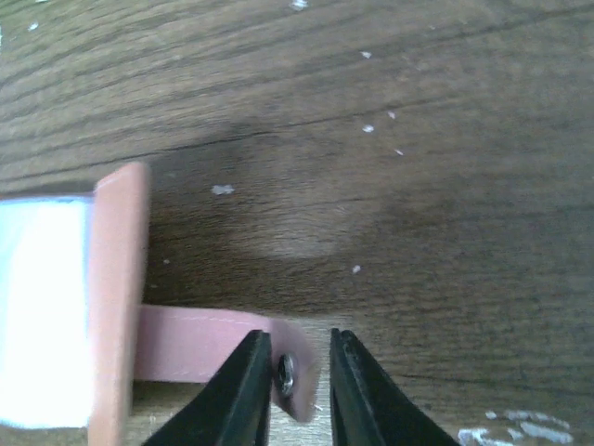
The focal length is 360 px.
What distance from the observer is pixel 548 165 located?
0.11 meters

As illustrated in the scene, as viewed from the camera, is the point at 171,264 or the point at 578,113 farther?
the point at 171,264

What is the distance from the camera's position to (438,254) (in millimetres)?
119

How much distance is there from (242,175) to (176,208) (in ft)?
0.11

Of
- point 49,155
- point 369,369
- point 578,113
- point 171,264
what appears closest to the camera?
point 369,369

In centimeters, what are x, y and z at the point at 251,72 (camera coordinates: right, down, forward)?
(-1.8, -6.0, 14.4)

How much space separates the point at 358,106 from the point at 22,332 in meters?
0.17

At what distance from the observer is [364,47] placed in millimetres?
130

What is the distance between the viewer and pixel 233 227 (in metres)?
0.14

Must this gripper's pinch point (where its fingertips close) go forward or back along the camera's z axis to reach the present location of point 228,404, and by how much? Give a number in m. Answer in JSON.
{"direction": "back", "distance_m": 0.036}

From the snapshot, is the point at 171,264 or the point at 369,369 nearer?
the point at 369,369

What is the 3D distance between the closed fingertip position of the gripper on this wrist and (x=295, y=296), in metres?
0.04

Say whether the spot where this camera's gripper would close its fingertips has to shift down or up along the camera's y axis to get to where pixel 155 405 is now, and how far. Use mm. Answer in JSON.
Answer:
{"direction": "down", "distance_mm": 42}

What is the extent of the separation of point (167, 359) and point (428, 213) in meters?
0.10

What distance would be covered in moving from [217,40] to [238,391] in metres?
0.14

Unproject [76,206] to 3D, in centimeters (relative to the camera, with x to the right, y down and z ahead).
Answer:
(-9.2, -0.7, 15.0)

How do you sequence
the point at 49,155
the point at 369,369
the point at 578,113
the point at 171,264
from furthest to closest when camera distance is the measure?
the point at 49,155
the point at 171,264
the point at 578,113
the point at 369,369

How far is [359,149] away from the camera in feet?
0.42

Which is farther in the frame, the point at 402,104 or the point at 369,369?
the point at 402,104

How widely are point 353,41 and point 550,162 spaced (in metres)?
0.08

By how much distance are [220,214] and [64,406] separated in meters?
0.10

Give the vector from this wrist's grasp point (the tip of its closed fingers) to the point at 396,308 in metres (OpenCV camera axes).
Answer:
(0.033, -0.006, 0.027)

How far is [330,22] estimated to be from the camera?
5.31 inches

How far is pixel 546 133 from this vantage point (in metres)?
0.11

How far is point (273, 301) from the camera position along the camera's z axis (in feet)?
0.45

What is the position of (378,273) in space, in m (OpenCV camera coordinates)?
(0.029, 0.017, 0.124)

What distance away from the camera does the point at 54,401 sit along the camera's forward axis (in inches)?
5.82
